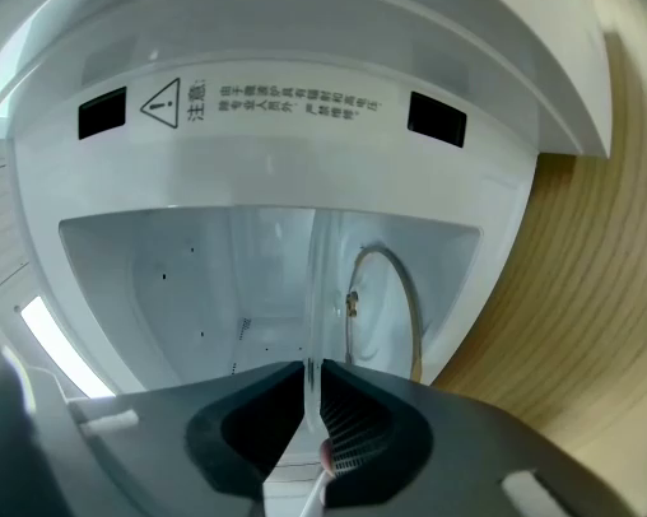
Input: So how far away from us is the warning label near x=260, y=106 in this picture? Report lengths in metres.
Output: ~0.039 m.
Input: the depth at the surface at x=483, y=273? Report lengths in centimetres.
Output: ~7.2 cm.
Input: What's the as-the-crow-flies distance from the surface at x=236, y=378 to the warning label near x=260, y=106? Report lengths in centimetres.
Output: ~10.0 cm.
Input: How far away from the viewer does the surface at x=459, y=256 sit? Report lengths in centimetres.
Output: ~7.6 cm.
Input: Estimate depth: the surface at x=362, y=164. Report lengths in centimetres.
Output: ~4.9 cm.
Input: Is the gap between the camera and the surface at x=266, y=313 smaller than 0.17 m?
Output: Nope.
